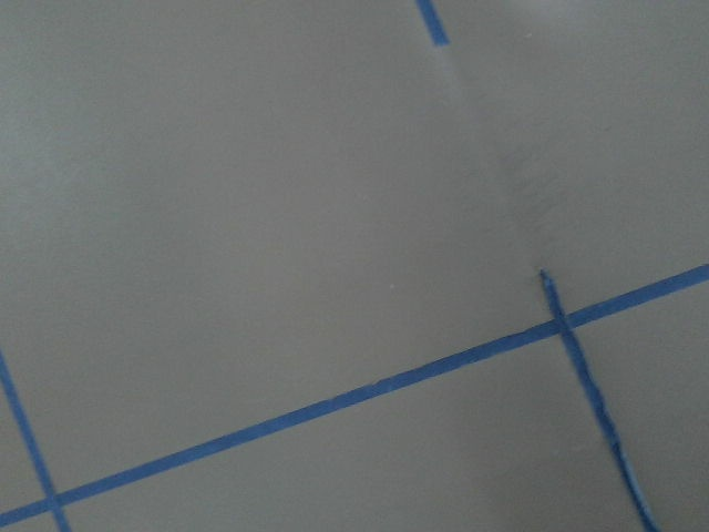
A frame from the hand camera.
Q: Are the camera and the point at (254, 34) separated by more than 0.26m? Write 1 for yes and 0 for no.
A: 1
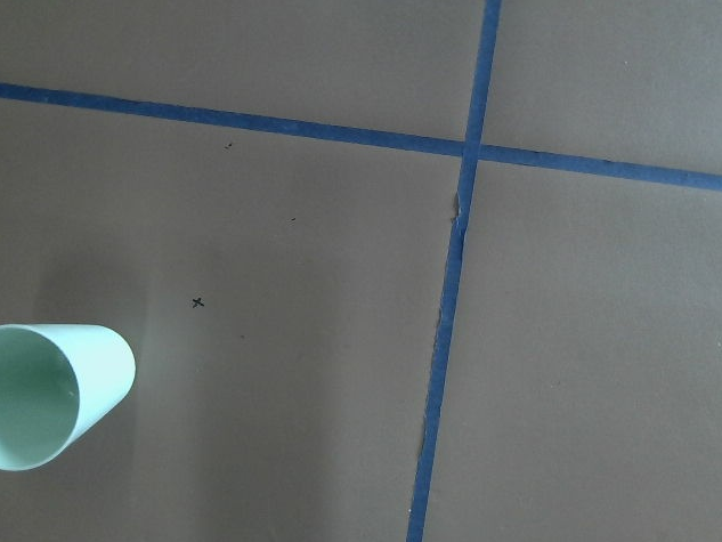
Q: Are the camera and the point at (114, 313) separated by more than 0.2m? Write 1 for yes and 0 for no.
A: 1
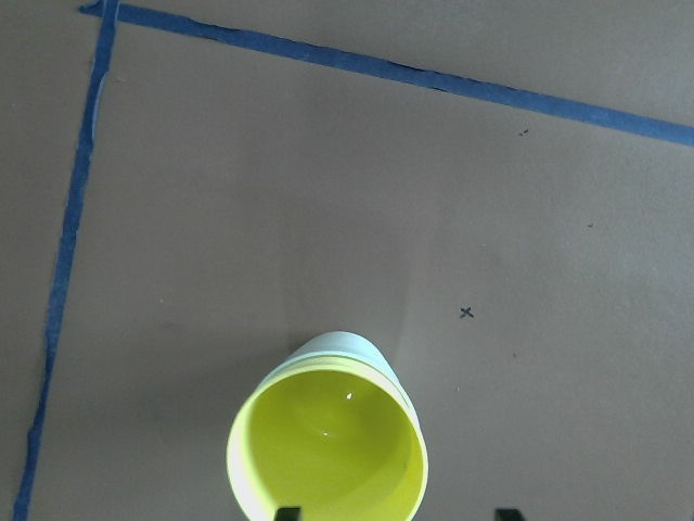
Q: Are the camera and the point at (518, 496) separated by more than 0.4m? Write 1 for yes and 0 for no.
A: 0
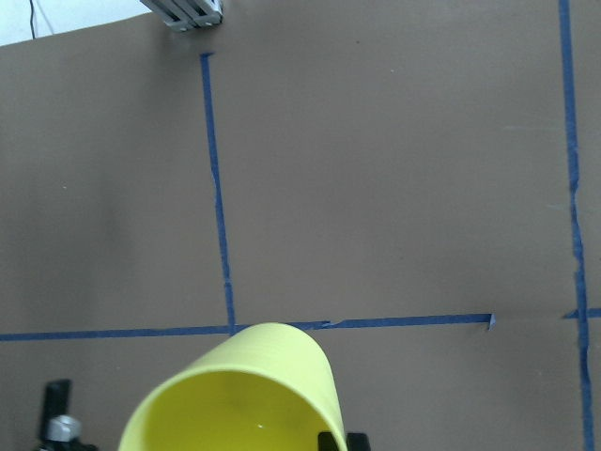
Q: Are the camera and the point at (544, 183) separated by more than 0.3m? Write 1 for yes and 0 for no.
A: 1
